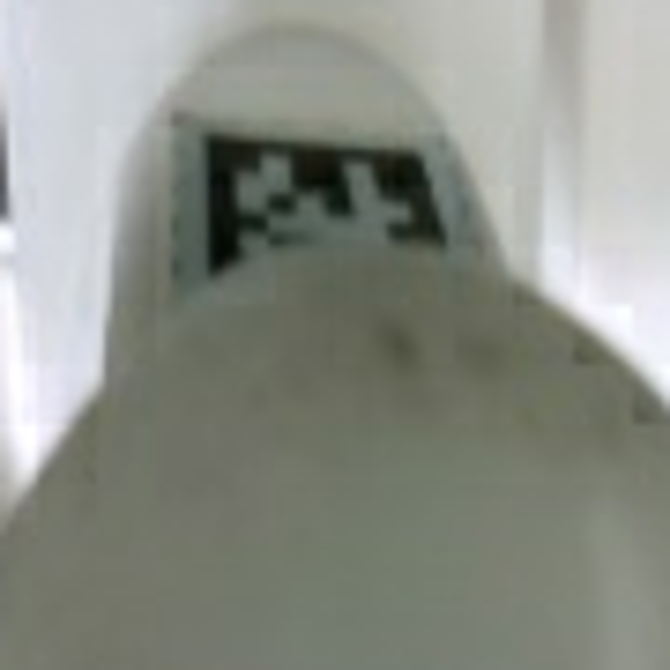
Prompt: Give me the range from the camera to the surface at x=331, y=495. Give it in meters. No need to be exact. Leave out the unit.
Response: 0.06

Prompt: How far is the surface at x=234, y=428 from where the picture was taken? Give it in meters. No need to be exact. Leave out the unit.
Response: 0.06

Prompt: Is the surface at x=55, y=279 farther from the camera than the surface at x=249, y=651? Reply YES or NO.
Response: YES

